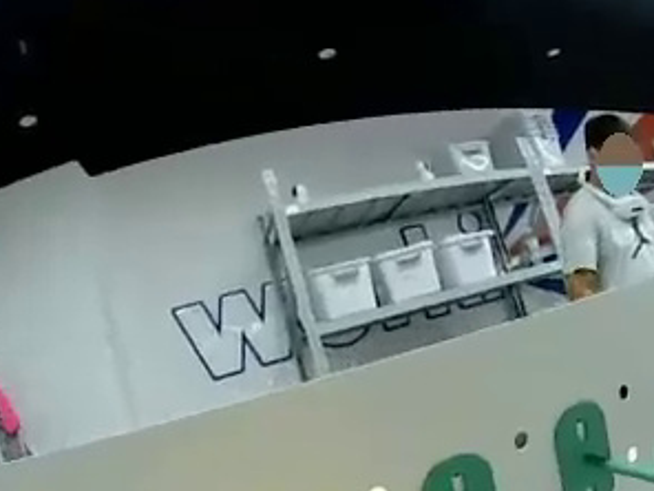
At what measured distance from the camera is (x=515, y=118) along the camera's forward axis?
2.789m

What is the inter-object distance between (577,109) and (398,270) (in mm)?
2615

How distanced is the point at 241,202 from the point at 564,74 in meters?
2.552

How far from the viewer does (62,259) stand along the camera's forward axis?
2.420 metres

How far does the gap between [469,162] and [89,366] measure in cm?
238.9

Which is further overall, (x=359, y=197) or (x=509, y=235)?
(x=509, y=235)

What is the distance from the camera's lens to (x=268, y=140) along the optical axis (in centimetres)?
296.4

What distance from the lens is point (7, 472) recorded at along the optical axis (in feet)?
0.347

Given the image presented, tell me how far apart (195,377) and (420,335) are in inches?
52.60

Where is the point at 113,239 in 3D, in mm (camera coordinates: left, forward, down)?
(1240, 2551, -75)

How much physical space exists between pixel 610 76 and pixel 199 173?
3242 millimetres

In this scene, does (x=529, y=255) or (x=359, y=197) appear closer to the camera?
(x=359, y=197)

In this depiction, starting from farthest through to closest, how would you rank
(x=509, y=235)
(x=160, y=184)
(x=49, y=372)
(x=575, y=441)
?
(x=509, y=235)
(x=160, y=184)
(x=49, y=372)
(x=575, y=441)

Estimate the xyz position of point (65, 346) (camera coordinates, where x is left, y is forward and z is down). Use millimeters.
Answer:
(1445, 2247, 490)

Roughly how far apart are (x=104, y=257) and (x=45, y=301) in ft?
1.427

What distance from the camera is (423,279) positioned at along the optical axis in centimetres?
224.6

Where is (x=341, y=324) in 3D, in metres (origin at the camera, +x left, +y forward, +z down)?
(-0.064, 2.070, 0.349)

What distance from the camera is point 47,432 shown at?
6.701ft

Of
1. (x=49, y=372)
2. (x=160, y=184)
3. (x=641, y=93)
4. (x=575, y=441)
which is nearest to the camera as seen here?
(x=575, y=441)

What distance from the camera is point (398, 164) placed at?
3073 millimetres

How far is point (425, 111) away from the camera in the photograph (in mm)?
3211

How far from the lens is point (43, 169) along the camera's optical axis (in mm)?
2511

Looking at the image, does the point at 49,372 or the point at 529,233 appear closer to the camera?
the point at 49,372
